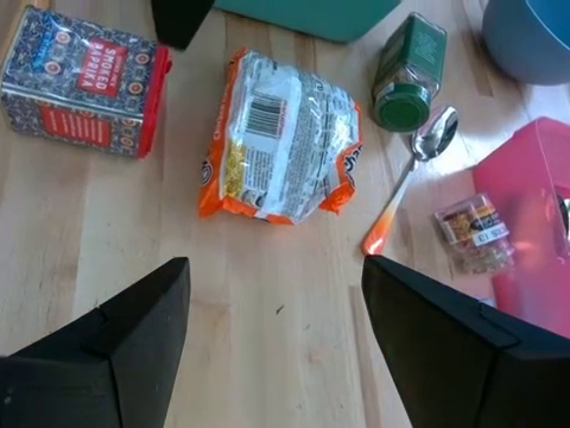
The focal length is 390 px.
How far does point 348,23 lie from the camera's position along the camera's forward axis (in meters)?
0.33

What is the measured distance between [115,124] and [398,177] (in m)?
0.23

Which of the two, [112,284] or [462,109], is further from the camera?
[462,109]

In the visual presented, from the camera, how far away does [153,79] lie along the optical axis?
0.22m

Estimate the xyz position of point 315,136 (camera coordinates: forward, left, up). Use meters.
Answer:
(0.264, -0.020, 0.053)

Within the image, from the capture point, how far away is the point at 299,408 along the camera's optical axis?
23.6 centimetres

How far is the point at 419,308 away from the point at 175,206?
0.19m

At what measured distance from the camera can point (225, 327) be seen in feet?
0.77

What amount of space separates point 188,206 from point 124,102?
76 millimetres

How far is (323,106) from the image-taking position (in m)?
0.28

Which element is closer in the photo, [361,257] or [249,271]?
[249,271]

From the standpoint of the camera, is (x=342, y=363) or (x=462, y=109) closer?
(x=342, y=363)

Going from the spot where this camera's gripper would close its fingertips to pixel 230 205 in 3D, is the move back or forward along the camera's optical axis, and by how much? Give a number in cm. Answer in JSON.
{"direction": "forward", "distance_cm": 13.0}

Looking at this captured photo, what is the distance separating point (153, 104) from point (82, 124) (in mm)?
42

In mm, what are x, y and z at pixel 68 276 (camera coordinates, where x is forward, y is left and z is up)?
(206, 121, -35)

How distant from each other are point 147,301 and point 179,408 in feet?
0.53

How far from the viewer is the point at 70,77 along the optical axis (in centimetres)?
19.9

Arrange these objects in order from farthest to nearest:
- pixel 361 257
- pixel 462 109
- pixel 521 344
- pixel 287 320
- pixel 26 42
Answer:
1. pixel 462 109
2. pixel 361 257
3. pixel 287 320
4. pixel 26 42
5. pixel 521 344

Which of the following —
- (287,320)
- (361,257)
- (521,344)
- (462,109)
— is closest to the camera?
(521,344)

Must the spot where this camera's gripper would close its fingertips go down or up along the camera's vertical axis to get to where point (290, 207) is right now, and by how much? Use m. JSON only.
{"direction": "up", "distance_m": 0.022}

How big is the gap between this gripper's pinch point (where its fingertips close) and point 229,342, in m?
0.14

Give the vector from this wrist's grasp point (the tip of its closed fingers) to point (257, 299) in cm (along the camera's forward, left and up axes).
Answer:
(13.8, 1.9, -3.7)

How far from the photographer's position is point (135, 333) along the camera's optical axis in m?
0.07

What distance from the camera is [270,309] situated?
0.818 feet

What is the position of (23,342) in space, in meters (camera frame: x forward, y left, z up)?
(0.186, 0.135, -0.067)

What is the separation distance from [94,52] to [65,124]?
4.5 centimetres

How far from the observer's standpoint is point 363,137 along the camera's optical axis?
33.8cm
